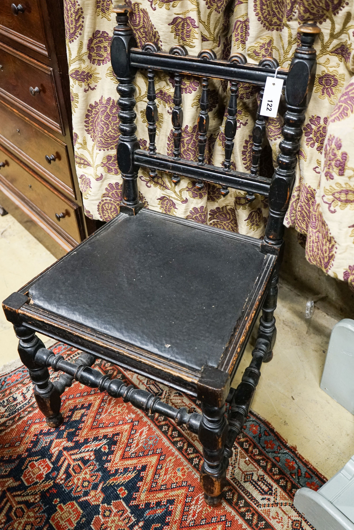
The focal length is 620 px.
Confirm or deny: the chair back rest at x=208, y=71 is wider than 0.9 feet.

Yep

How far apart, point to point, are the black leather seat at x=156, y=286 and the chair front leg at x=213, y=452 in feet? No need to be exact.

1 foot

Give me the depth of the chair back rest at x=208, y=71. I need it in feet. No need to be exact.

4 feet

